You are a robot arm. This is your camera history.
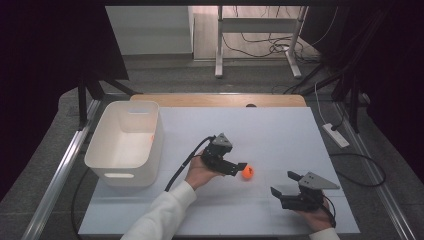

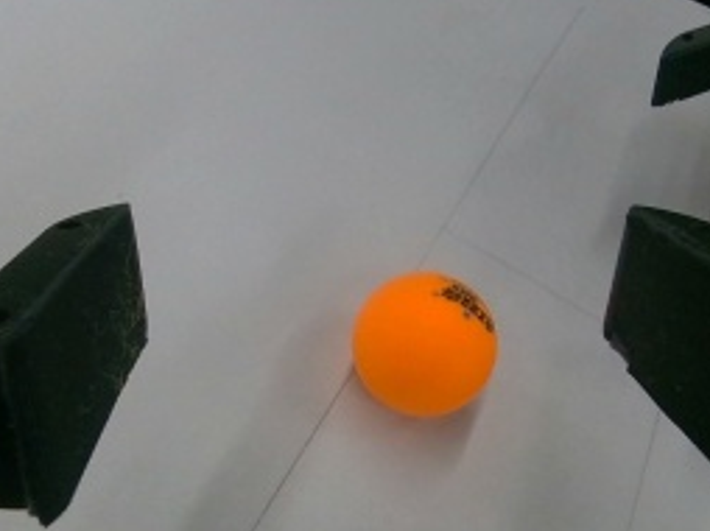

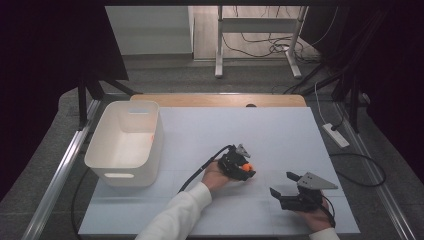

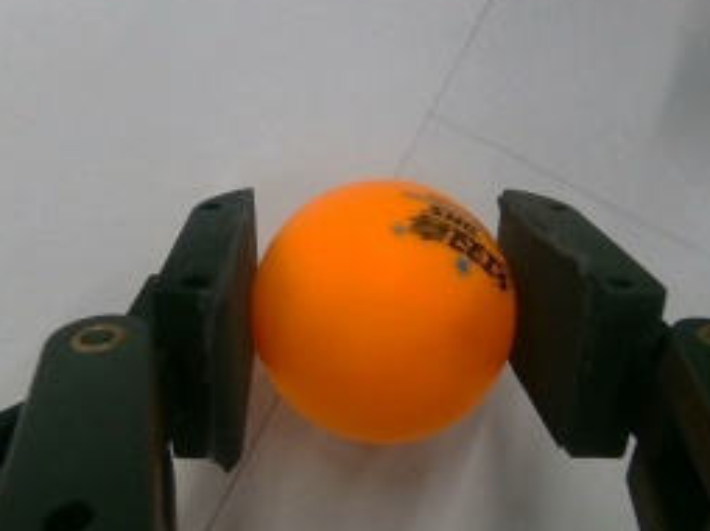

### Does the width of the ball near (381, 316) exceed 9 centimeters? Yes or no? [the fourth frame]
no

